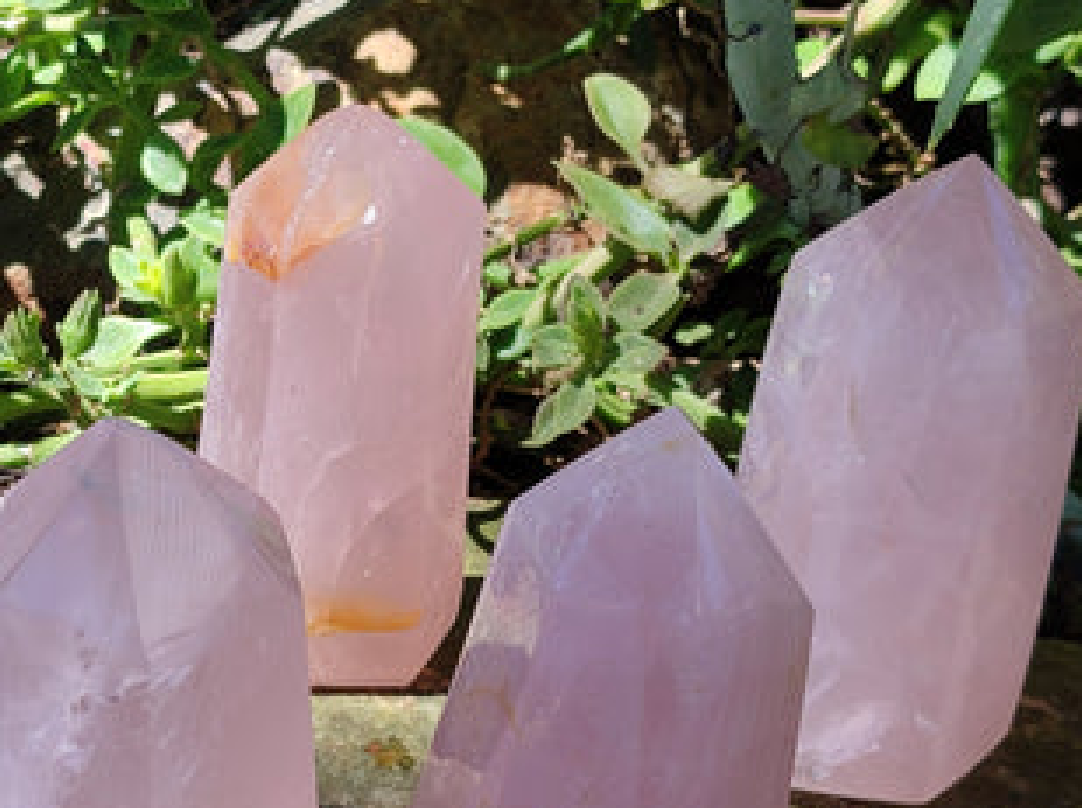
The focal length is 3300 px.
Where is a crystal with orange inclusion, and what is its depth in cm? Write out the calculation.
Location: (355, 383)
Edges: (341, 110), (369, 683)
Size in the image = √((369 - 341)² + (683 - 110)²) = 574 px
Real size ≈ 9.6 cm
Distance from the camera = focal length · real size / size in the image = 3300 · 9.6 / 574 = 55.2 cm
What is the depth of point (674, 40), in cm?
70.7
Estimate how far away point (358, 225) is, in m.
0.538
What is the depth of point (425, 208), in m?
0.541
